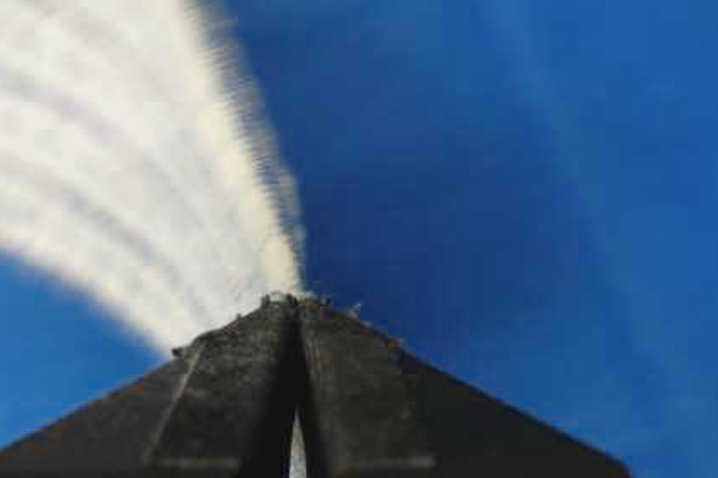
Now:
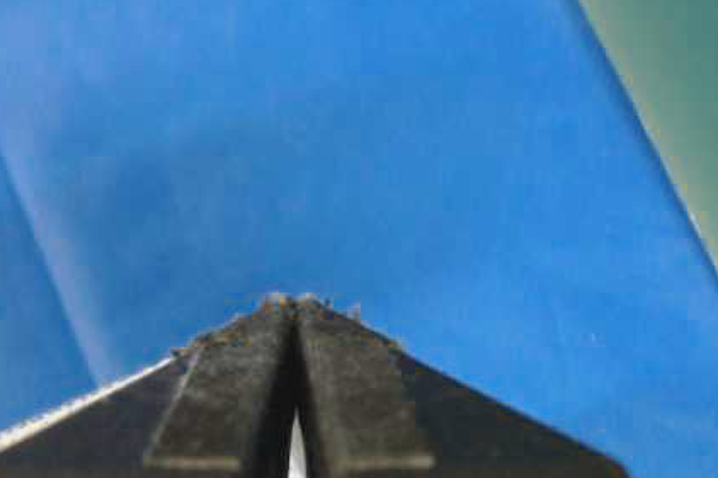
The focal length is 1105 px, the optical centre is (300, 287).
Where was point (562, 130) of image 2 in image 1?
out of view
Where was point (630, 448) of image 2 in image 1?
out of view
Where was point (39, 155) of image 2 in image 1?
out of view
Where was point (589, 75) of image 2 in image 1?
out of view
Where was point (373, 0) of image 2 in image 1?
out of view
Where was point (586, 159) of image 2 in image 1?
out of view
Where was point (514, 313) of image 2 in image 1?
out of view
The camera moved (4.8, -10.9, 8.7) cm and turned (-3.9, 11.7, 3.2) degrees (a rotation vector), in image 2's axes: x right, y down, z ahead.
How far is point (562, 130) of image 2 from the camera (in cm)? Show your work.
Same point in image 1: out of view, so can't triangulate
Depth: about 31.2 cm
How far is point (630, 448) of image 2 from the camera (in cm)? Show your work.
Same point in image 1: out of view, so can't triangulate
Depth: about 28.9 cm
